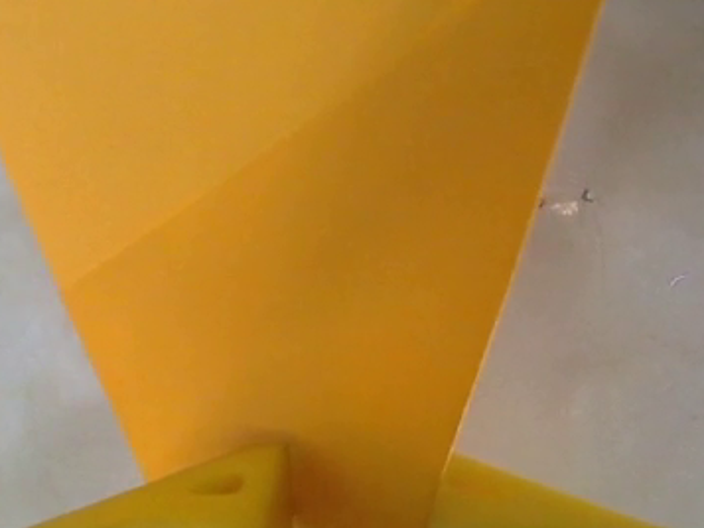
[INFO] the spot at pixel 458,81 camera range: 6.7cm
[INFO] the spot at pixel 594,123 range from camera: 11.5cm
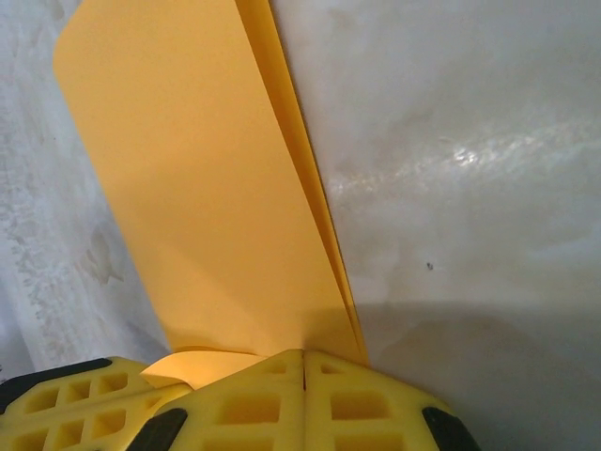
[INFO] the spot at pixel 132,342 camera range: 18.9cm
[INFO] the spot at pixel 451,76 range from camera: 5.3cm
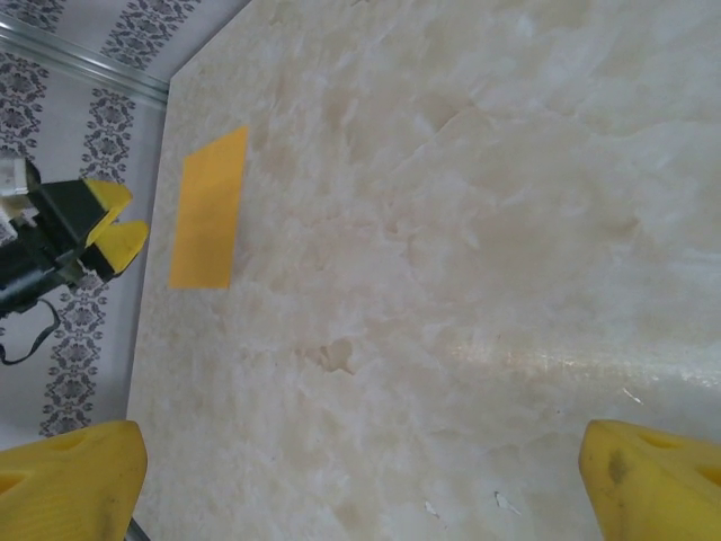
[INFO] the spot at pixel 264,511 camera range: 39.5cm
[INFO] the spot at pixel 394,517 range from camera: 28.7cm
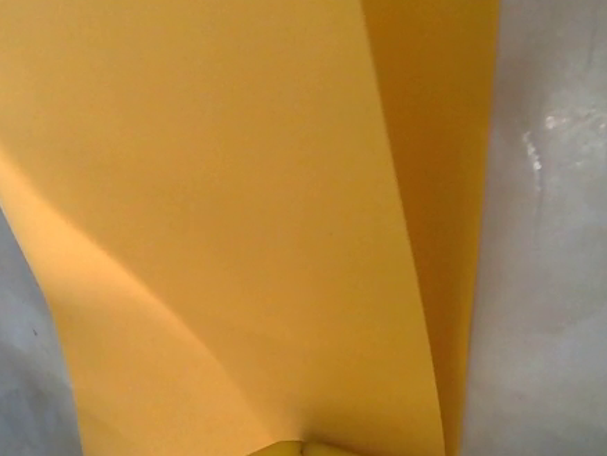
[INFO] the spot at pixel 464,226 camera range: 6.6cm
[INFO] the spot at pixel 312,366 range from camera: 8.4cm
